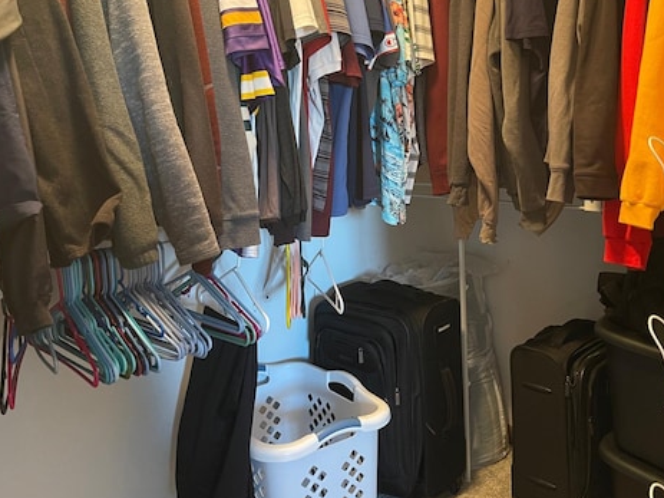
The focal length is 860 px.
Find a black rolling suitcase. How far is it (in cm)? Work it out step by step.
Location: (405, 378)
Endpoints: (370, 283), (439, 492)
Size in the image = sqrt((439 - 370)^2 + (492 - 283)^2) = 220 px
Actual size ≈ 63.5 cm
Distance from the camera = focal length * actual size / size in the image = 860 * 63.5 / 220 = 248.2 cm
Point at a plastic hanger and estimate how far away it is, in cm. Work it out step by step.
Location: (69, 339)
Endpoints: (56, 270), (92, 386)
Size in the image = sqrt((92 - 56)^2 + (386 - 270)^2) = 121 px
Actual size ≈ 26.0 cm
Distance from the camera = focal length * actual size / size in the image = 860 * 26.0 / 121 = 184.8 cm
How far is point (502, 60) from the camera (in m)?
2.10
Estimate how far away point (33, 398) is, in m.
2.04
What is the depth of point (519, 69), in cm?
208.5
